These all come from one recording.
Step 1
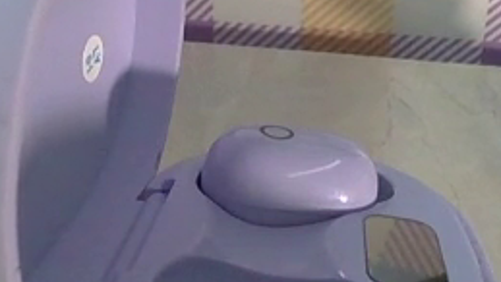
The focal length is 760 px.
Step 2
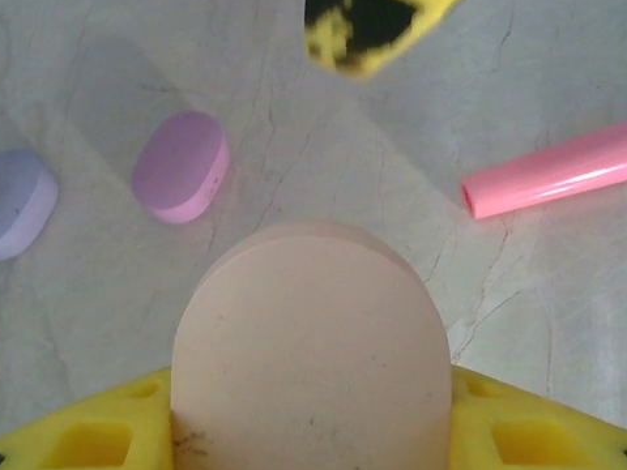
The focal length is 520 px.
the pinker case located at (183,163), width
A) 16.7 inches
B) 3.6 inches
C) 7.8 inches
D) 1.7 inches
D
